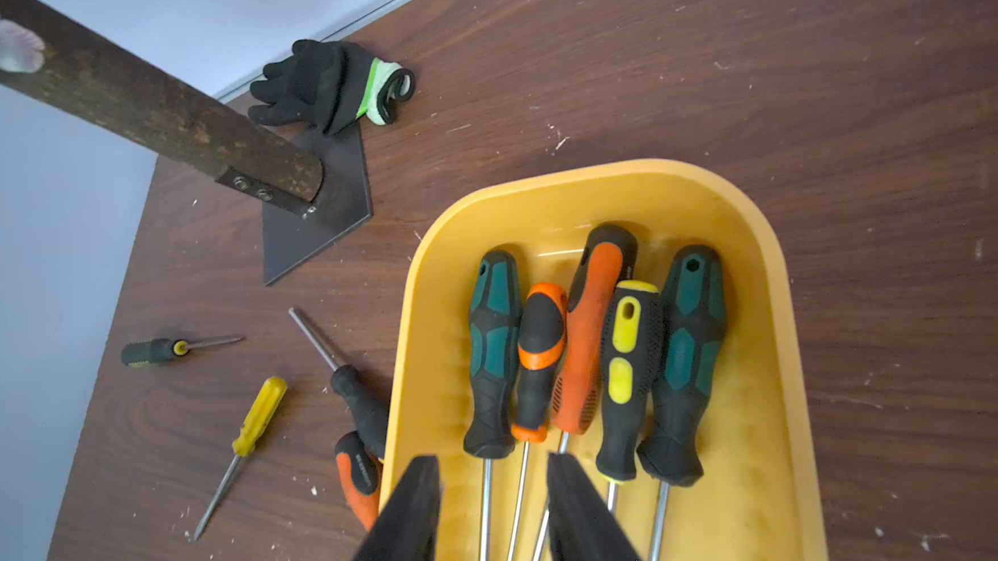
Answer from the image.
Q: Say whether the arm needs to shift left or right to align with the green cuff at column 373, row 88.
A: Left
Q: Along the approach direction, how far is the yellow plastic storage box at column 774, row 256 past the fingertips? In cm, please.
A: 5.8 cm
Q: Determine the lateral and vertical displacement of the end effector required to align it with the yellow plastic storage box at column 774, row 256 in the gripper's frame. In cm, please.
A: Right 10.3 cm, up 3.0 cm
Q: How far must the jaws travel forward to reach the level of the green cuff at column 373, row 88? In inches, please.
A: 12.6 in
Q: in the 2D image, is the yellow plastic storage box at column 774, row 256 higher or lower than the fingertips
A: Higher
